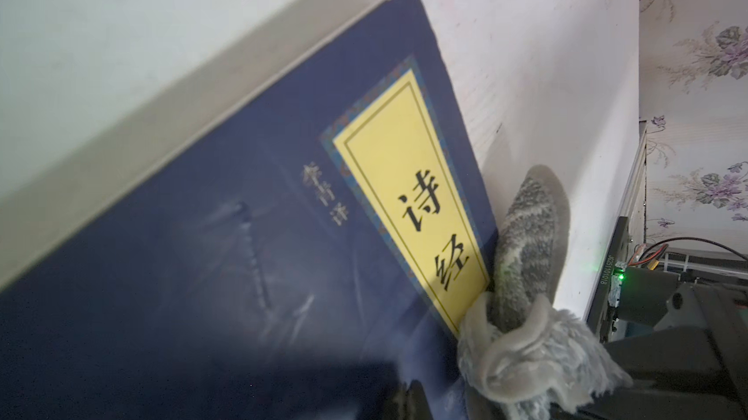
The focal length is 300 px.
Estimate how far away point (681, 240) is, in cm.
62.0
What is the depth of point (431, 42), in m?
0.087
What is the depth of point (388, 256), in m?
0.088
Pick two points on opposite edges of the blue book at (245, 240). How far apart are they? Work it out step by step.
Physical size ≈ 12.6 cm
Opposite edges: (67, 240), (495, 240)
Size in the image = 495 − 67 = 428 px
